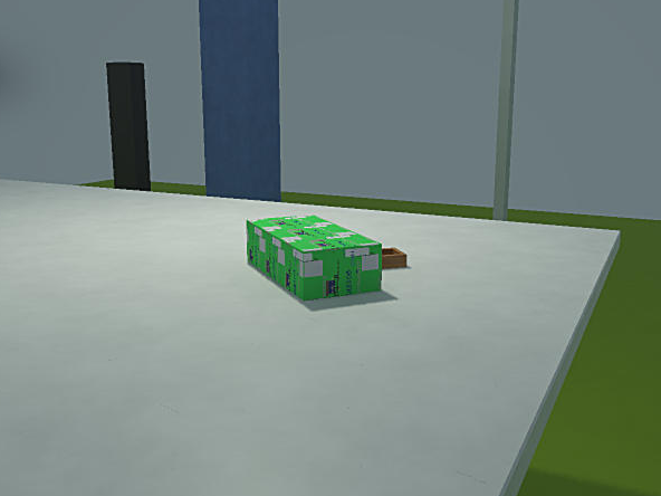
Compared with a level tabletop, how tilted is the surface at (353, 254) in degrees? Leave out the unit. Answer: 90
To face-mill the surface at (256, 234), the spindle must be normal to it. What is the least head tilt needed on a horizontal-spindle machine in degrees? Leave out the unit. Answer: 1
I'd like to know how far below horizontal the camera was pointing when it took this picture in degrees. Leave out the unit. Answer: 13
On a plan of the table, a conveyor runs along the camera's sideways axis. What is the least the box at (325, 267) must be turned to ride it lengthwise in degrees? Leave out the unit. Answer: 66
